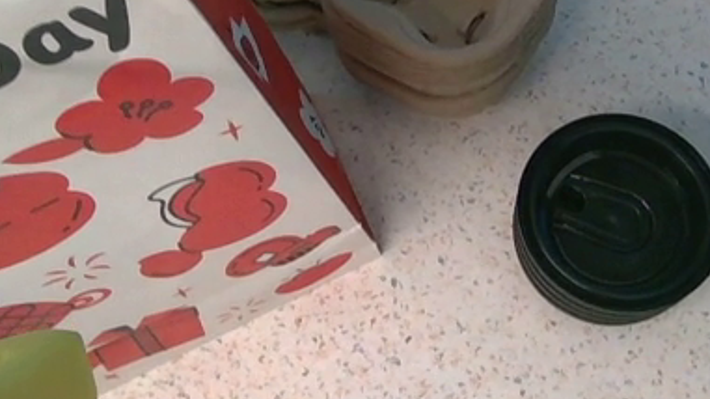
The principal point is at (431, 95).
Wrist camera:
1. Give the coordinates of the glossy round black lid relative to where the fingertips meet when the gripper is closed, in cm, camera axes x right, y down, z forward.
8.5, 2.1, 23.8
